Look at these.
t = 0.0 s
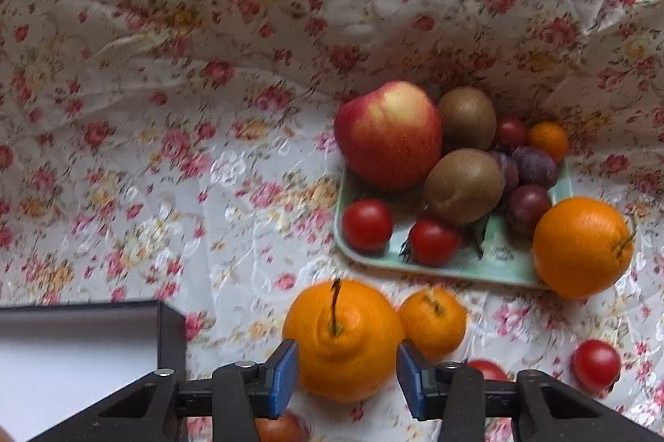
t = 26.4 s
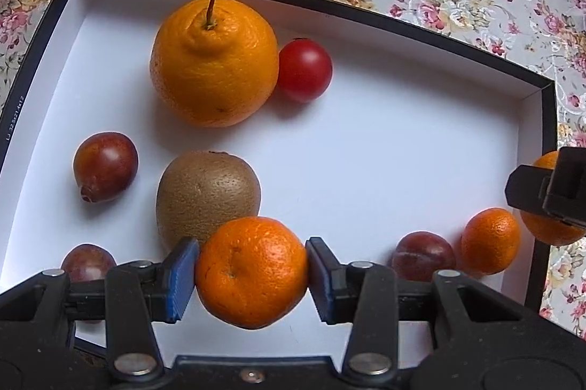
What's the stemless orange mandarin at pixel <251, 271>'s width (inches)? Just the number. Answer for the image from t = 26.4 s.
1.6
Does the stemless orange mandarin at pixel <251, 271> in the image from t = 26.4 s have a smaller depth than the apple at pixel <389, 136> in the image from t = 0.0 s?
yes
